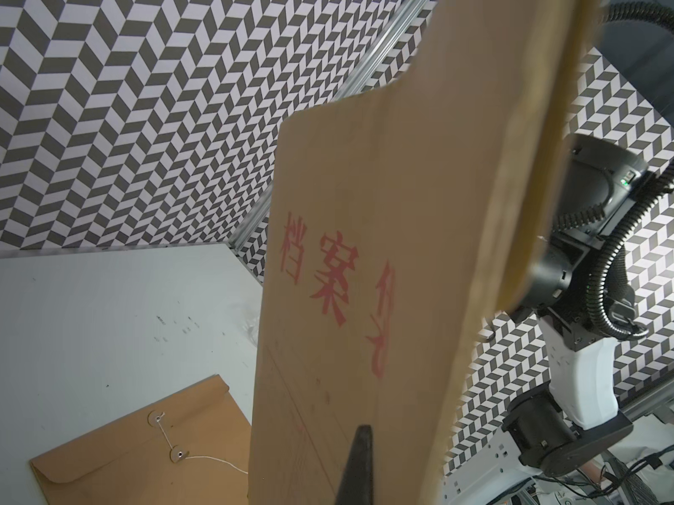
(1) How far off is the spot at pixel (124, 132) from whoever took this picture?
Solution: 44.7 centimeters.
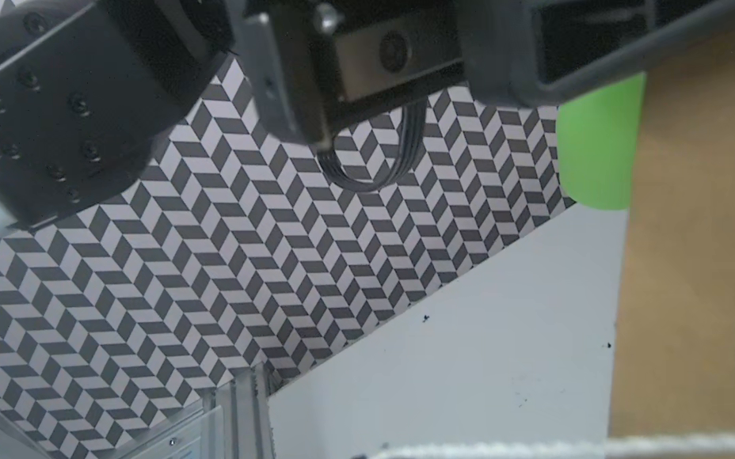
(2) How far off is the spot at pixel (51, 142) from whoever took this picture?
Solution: 13.9 centimeters.
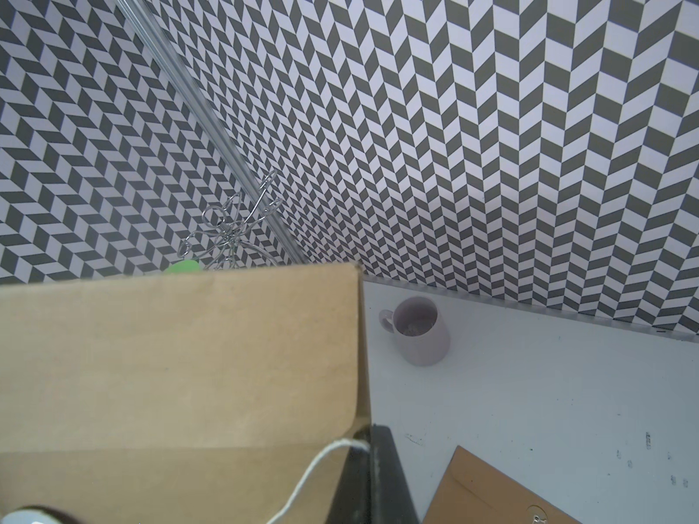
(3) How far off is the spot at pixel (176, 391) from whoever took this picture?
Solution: 8.9 centimeters.
